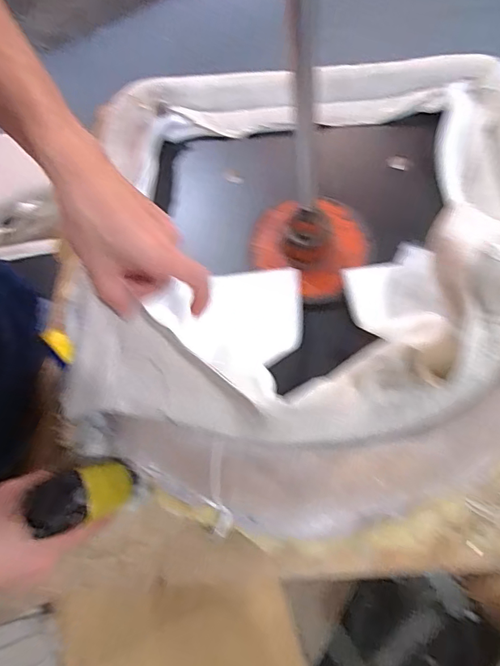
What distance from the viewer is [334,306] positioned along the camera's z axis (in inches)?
18.90

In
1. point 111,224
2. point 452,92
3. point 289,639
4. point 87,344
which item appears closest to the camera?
point 111,224

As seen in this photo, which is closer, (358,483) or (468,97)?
(358,483)

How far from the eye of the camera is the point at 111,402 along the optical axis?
408 mm

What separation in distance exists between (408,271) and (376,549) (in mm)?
276

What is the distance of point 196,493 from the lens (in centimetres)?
43.0

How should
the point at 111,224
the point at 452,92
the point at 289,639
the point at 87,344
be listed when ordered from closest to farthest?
the point at 111,224 < the point at 87,344 < the point at 452,92 < the point at 289,639

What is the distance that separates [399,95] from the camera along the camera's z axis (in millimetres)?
570

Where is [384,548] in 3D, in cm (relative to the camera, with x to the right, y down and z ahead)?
(13.1, 19.6, 43.3)

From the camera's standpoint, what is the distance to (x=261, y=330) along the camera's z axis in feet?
1.473

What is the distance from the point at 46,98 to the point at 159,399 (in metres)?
0.253

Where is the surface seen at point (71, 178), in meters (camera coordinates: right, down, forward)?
(-0.124, -0.115, 0.321)

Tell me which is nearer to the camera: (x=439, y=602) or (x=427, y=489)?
(x=427, y=489)

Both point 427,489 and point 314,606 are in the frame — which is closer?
point 427,489

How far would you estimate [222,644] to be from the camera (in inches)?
45.02

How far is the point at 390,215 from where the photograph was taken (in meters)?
0.532

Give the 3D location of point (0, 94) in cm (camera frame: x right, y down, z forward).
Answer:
(-17.5, -17.5, 31.9)

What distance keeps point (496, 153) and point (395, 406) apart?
35.6 cm

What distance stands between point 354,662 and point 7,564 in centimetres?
116.4

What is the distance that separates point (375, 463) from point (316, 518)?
0.069m

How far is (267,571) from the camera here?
3.779ft

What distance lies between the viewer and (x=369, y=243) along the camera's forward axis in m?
0.496
